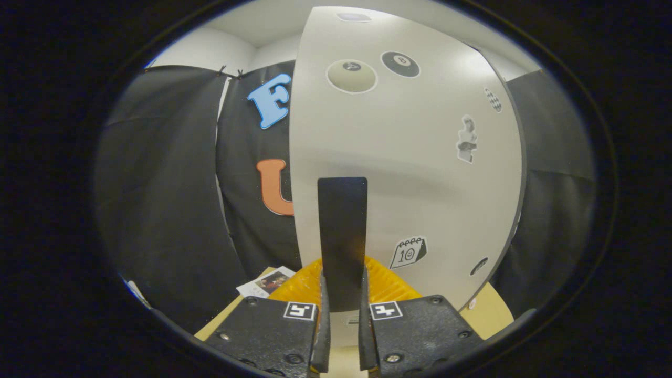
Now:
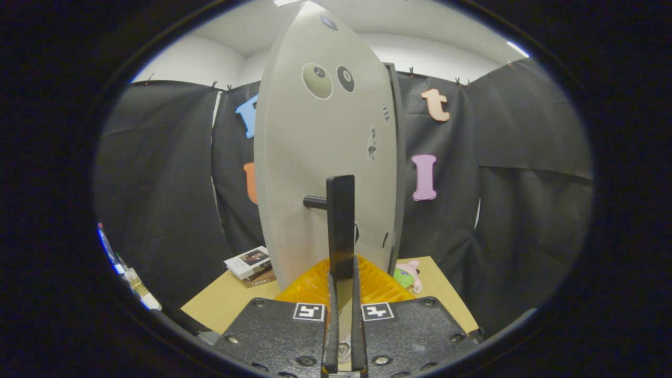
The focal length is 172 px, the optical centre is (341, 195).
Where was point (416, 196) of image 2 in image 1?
hidden
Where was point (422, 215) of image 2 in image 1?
hidden
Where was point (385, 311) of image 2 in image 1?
on the gripper
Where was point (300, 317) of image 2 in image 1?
on the gripper
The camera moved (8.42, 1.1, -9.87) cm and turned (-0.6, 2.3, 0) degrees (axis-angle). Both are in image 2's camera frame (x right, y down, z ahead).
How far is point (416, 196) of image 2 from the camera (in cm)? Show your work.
Match in image 1: hidden, so can't triangulate
Depth ~ 35.7 cm
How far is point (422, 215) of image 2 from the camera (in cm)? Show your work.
Match in image 1: hidden, so can't triangulate
Depth ~ 36.7 cm
